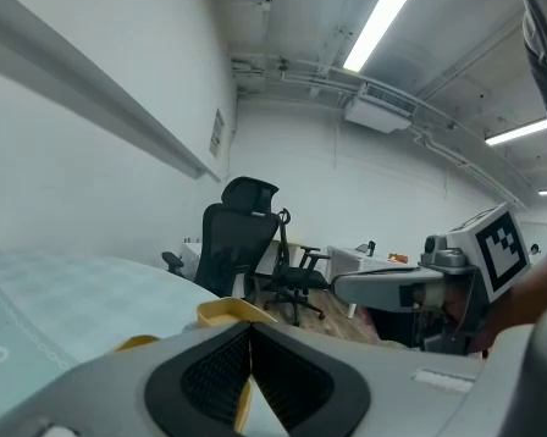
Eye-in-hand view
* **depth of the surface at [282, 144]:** 308.5 cm
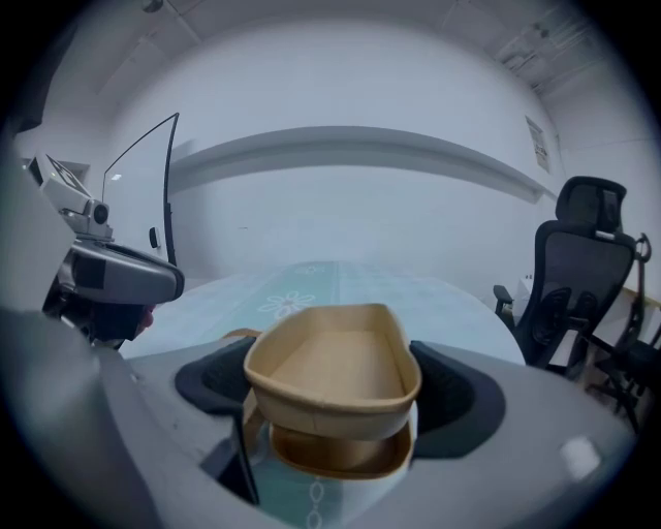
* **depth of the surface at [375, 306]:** 15.5 cm
